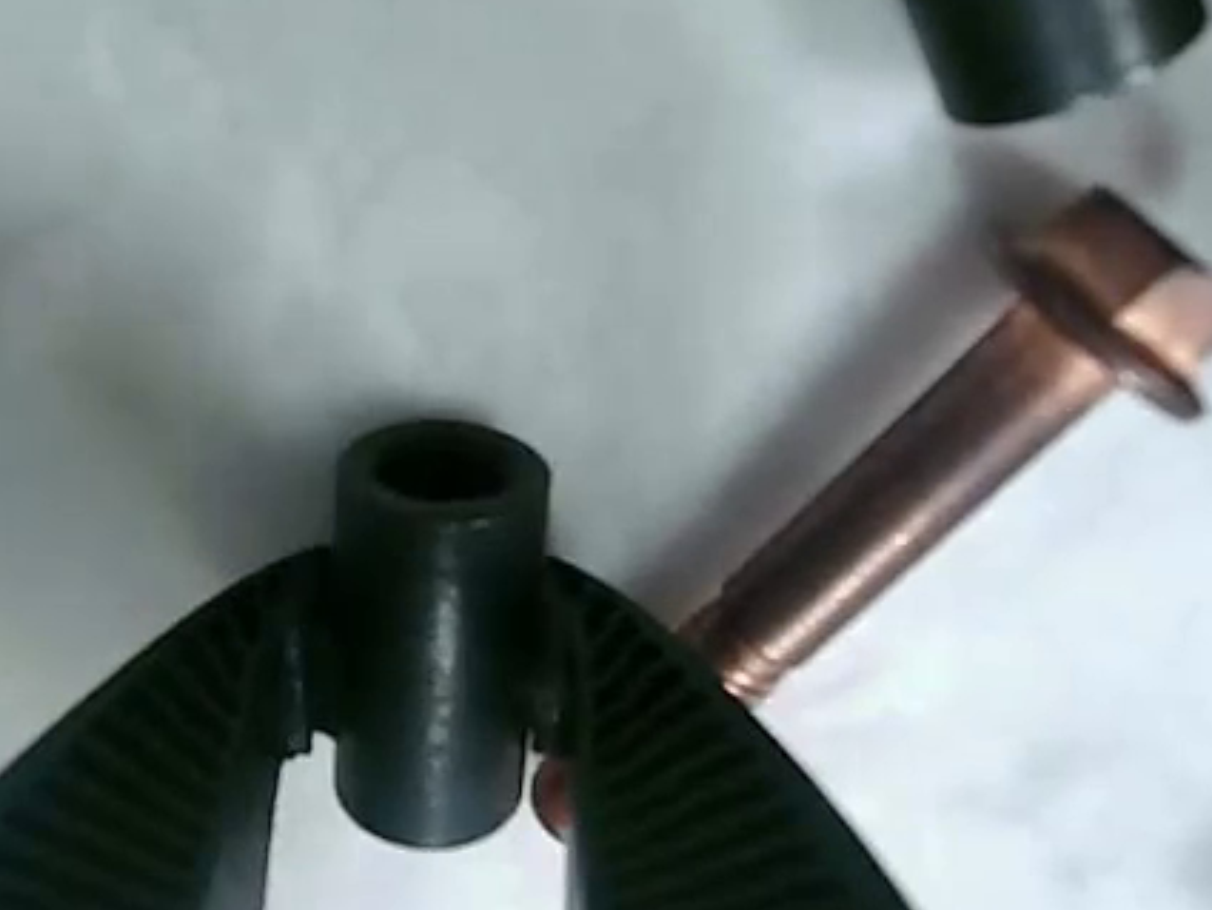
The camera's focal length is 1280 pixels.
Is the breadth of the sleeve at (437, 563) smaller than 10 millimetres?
No.

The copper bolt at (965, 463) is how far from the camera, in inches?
Roughly 5.0 inches.

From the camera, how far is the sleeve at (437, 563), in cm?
Roughly 12.1 centimetres.

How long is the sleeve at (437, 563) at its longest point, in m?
Roughly 0.045 metres.

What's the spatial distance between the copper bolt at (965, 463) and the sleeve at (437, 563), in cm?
Roughly 5.3 centimetres.

